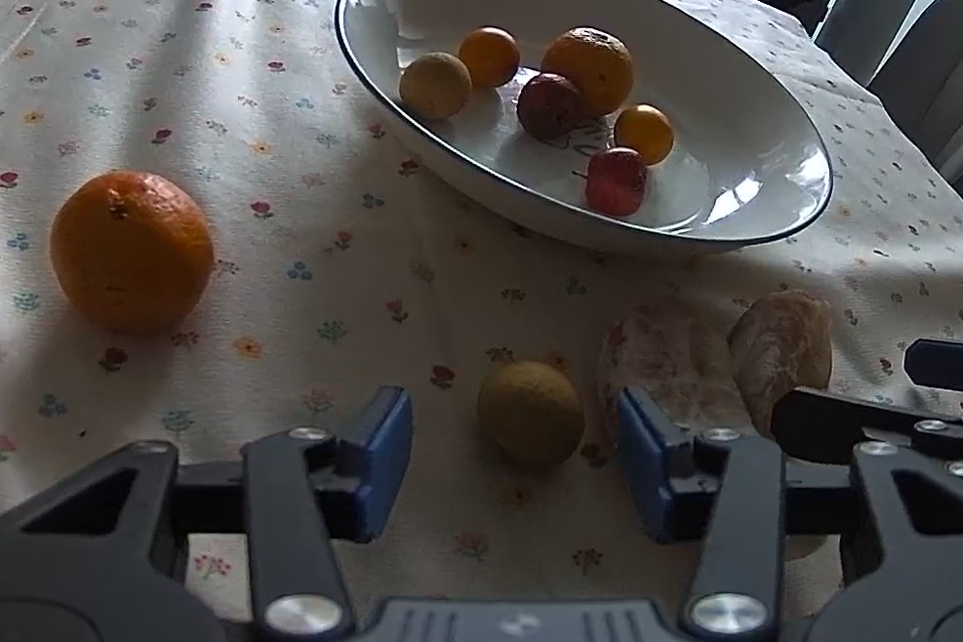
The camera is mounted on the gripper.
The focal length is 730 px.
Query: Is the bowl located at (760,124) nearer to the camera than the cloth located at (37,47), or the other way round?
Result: The cloth.
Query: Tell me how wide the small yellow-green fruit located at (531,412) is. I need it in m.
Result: 0.028 m.
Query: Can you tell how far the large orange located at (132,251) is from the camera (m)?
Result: 0.156 m.
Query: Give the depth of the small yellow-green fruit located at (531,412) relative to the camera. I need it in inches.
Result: 6.8 in.
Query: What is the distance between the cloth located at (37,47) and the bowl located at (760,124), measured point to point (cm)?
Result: 31.8 cm.
